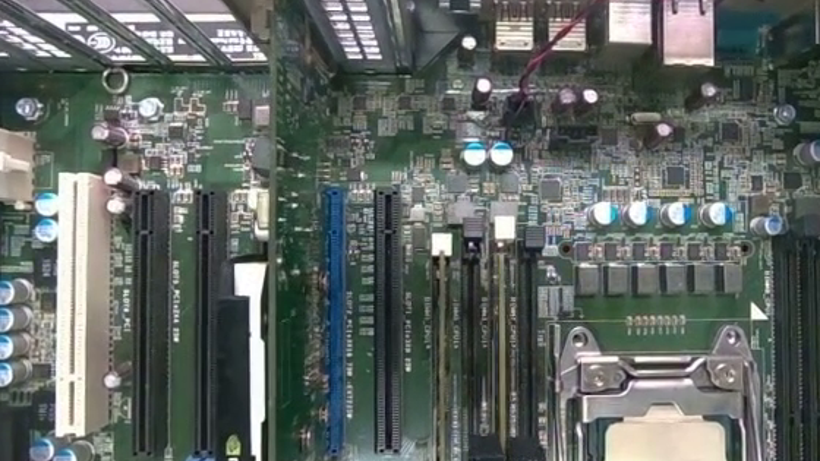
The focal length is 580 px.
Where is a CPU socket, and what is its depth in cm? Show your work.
Pixel: (666, 452)
Endpoints: (552, 434), (761, 432)
Size in the image = √((761 - 552)² + (434 - 432)²) = 209 px
Actual size ≈ 7.4 cm
Depth = focal length · actual size / size in the image = 580 · 7.4 / 209 = 20.5 cm
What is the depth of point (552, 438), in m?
0.20
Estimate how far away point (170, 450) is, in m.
0.20
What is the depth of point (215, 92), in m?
0.20
